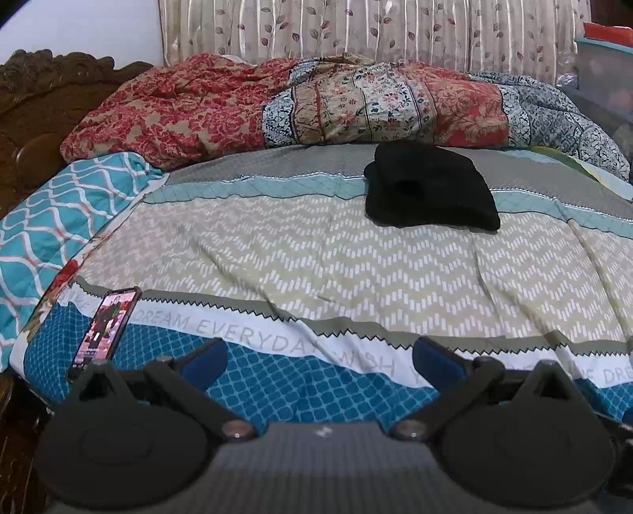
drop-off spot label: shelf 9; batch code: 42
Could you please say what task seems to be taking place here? The gripper may be about to handle the folded black cloth or tidy the bed, though the exact task isn't clear.
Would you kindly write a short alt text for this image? Gripper facing a bed with patterned bedding
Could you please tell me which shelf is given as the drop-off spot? The drop-off spot is given as shelf 9.
Estimate the distance between the camera and the phone @ (x=105, y=328). Answer in m. 0.296 m
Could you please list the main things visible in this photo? A bed with patterned bedding, a folded black cloth, a phone, a carved wooden headboard, curtains, stacked containers and a dark gripper are in view.
